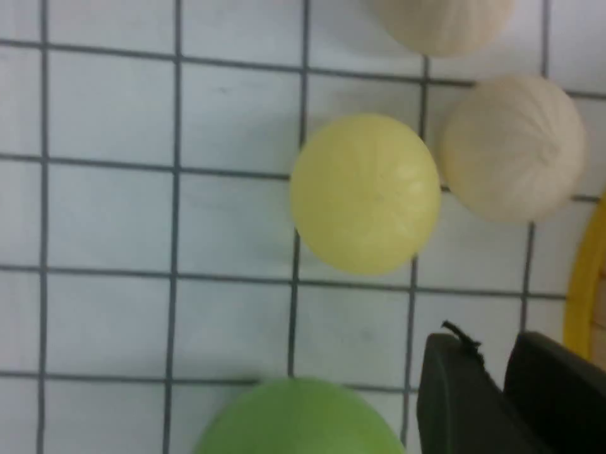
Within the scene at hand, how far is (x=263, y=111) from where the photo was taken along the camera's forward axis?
8.68 inches

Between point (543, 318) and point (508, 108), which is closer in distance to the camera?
point (508, 108)

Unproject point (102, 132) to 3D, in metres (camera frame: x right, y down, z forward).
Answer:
(-0.075, -0.036, 0.210)

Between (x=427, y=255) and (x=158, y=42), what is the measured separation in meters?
0.134

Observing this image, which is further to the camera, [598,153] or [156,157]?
[598,153]

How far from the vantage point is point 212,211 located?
0.219 meters

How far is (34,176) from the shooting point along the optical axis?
207 millimetres

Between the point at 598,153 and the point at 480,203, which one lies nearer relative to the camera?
the point at 480,203

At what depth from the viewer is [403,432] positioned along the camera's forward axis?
0.783 ft

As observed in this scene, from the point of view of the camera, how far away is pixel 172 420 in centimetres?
22.2

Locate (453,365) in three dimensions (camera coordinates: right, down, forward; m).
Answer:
(0.026, 0.024, 0.102)

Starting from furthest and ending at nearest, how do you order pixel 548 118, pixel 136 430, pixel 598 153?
1. pixel 598 153
2. pixel 136 430
3. pixel 548 118

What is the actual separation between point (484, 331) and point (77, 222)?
16.9cm

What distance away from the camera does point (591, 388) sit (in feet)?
0.319

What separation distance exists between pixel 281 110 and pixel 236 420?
0.116 meters

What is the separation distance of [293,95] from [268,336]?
9.5cm

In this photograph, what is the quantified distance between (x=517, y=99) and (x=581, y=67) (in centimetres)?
6.2

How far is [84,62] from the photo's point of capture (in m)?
0.208

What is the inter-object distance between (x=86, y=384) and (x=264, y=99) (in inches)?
5.12

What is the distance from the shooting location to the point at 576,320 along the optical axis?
240mm

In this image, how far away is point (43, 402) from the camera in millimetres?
213

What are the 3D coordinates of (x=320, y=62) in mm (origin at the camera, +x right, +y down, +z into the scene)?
(7, -64, 223)

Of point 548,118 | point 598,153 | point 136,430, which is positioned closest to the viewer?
point 548,118
